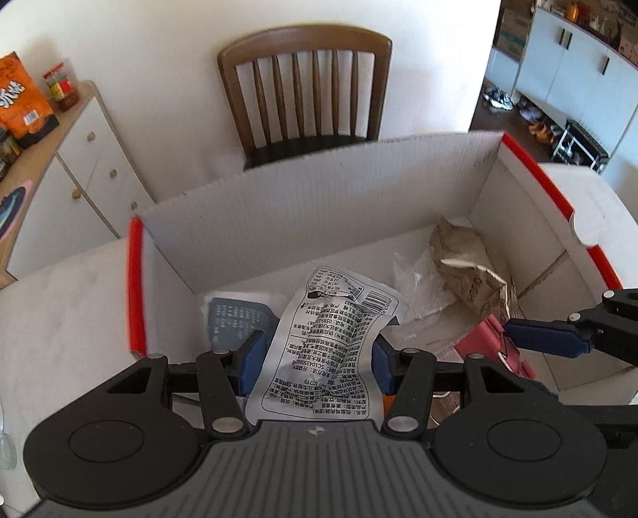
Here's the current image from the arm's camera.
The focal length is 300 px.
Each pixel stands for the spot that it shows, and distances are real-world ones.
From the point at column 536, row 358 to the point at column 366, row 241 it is 19 cm.
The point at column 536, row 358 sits 19 cm from the camera.
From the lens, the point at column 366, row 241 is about 26 cm away.
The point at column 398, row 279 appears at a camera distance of 24 cm.
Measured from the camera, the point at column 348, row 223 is 22 cm away.
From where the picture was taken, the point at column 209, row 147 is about 86 cm away.
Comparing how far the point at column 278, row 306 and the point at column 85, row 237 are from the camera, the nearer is the point at column 278, row 306.
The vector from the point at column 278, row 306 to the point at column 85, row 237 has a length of 56 cm.
